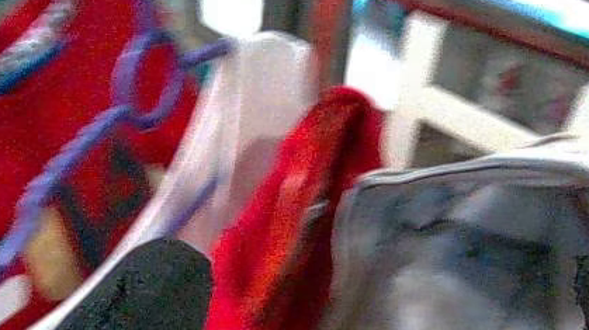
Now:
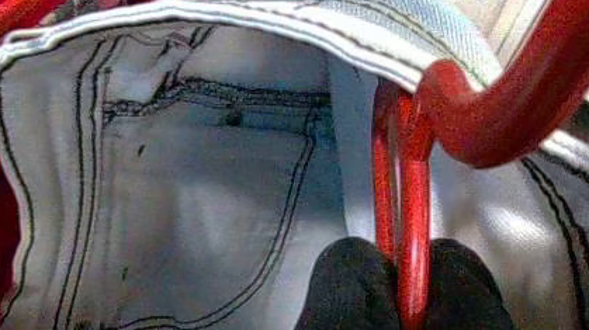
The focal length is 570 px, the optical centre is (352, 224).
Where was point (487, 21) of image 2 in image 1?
hidden
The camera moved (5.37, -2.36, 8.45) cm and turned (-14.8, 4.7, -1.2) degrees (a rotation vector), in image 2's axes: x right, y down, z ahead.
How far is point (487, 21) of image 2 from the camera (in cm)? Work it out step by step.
In image 1: hidden, so can't triangulate
Depth: about 77.5 cm
